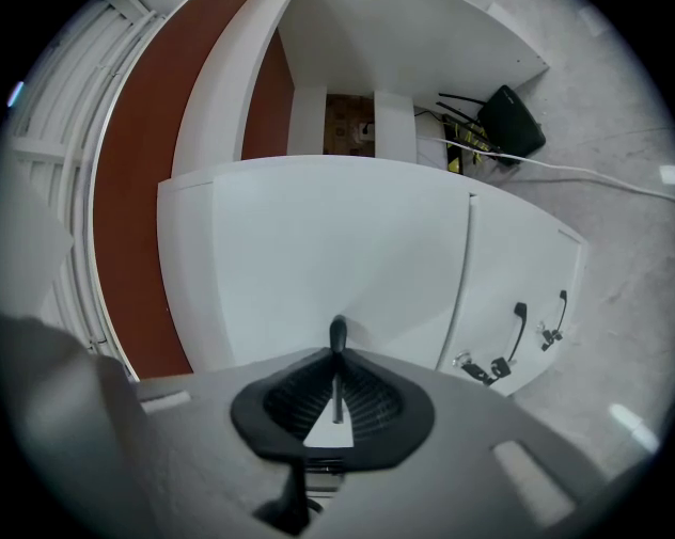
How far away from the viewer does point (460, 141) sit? 14.4 in
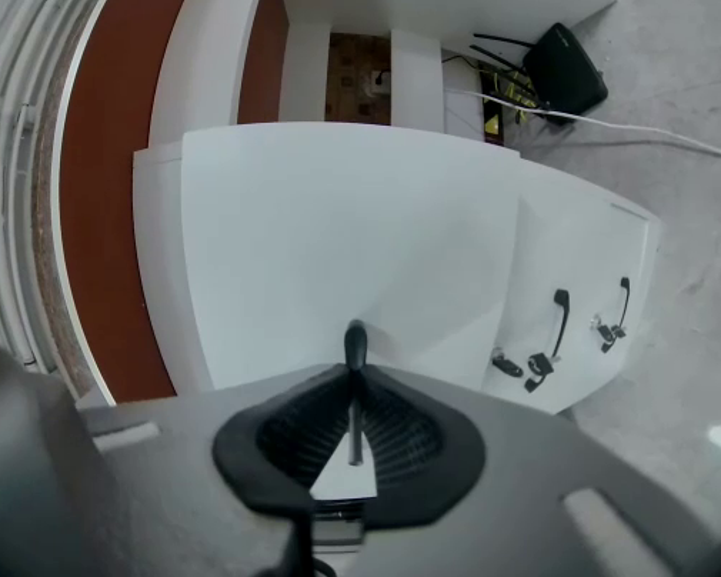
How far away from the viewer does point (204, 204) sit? 3.0 in
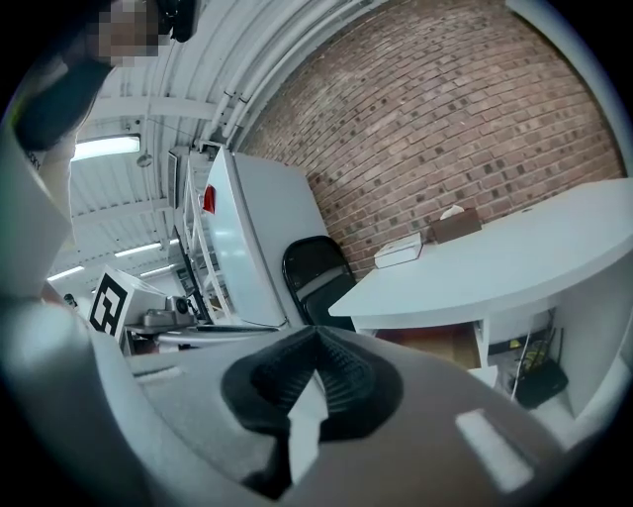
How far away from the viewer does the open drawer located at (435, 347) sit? 13.7 in
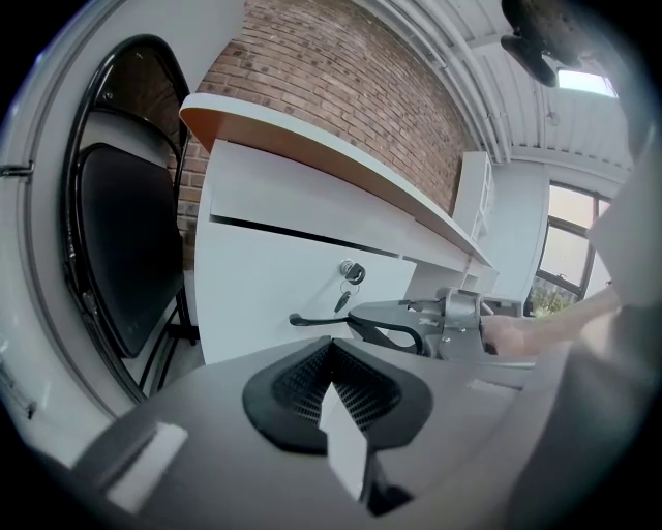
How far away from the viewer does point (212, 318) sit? 6.8 in
